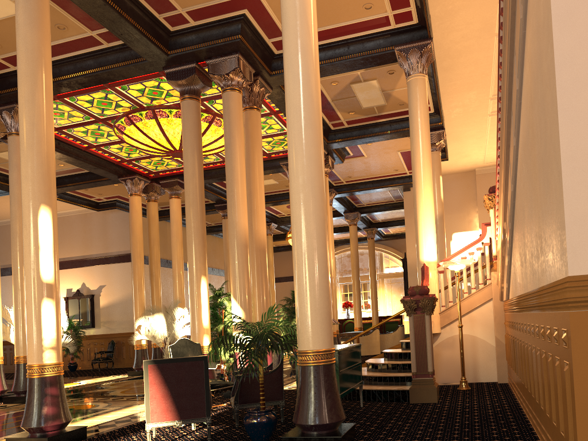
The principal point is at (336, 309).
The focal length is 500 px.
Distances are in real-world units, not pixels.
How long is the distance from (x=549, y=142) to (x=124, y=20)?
706 centimetres

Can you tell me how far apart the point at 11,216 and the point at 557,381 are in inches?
417

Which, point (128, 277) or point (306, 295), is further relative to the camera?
point (128, 277)

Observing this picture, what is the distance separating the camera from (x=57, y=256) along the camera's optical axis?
5741mm

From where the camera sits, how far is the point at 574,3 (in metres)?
2.87

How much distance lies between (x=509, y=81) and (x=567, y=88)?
229 centimetres

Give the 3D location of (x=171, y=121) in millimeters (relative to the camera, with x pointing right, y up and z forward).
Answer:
(-3666, 4203, 11161)

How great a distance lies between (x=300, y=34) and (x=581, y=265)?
350 centimetres

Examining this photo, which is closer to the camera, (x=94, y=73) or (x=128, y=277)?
(x=94, y=73)

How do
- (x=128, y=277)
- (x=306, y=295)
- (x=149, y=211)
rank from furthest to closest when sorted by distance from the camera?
(x=128, y=277)
(x=149, y=211)
(x=306, y=295)

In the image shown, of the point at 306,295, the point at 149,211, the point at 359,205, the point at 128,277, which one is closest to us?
the point at 306,295

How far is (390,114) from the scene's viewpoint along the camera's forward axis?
40.3 feet

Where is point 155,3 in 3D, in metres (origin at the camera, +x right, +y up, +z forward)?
(-2.77, 4.66, 7.61)

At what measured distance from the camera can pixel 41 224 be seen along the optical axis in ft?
18.3

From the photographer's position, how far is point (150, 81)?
9877 millimetres

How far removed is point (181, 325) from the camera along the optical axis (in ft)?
49.1

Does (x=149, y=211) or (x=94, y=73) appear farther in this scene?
(x=149, y=211)

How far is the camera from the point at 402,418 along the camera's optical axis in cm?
584

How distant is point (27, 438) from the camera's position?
537 centimetres

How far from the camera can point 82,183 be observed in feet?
50.0

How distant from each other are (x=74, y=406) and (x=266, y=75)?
273 inches

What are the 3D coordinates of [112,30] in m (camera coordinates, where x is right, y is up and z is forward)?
(-3.47, 4.30, 7.69)

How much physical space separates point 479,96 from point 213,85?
616 cm
